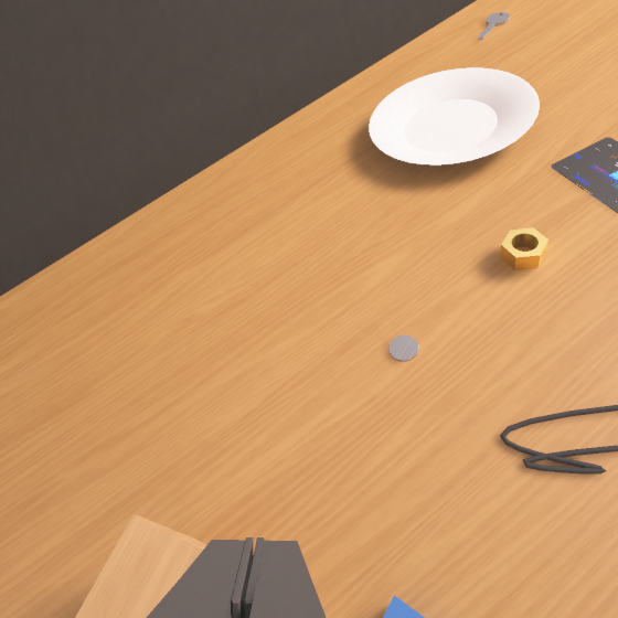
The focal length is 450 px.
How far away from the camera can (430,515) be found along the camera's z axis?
238 millimetres

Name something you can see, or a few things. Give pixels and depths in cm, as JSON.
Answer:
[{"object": "key", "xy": [494, 22], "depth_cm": 50.5}, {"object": "plate", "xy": [454, 116], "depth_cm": 42.5}, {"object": "block", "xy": [140, 571], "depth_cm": 19.6}, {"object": "nut", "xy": [523, 241], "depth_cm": 31.8}, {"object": "coin", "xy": [404, 348], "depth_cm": 29.8}]

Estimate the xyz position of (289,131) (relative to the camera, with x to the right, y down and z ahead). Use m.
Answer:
(-0.021, -0.192, 0.490)

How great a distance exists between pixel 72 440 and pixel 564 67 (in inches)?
21.09

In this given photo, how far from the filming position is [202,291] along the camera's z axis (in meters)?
0.381

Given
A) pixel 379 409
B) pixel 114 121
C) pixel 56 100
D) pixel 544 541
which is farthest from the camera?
pixel 114 121

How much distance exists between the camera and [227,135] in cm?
69.5

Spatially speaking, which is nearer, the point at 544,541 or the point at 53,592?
the point at 544,541

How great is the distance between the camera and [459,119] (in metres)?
0.420

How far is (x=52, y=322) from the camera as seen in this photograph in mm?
408

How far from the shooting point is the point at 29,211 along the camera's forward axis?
1.988ft

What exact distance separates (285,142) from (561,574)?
0.427 m

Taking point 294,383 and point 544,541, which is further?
point 294,383

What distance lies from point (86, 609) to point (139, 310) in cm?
23.8

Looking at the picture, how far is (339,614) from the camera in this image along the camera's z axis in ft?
0.732

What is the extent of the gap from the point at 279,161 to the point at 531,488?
0.364 metres

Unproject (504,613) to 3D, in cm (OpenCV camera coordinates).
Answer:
(9.0, 13.9, 20.7)

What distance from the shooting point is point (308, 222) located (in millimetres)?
397
